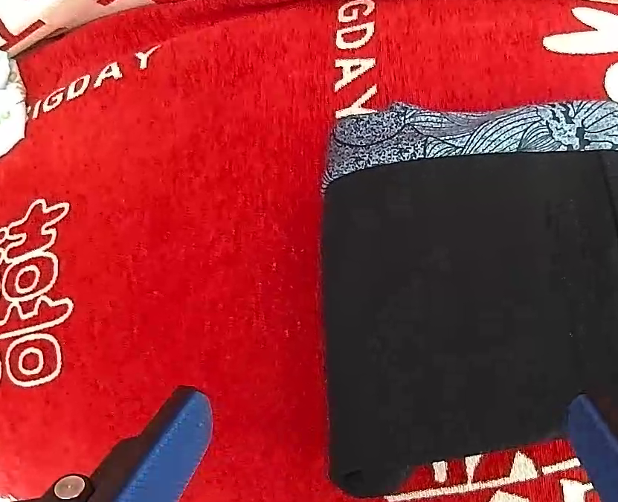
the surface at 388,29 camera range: 36.2cm
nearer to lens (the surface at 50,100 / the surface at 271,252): the surface at 271,252
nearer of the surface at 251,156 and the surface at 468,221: the surface at 468,221
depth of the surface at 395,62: 35.2cm
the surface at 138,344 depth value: 35.9cm
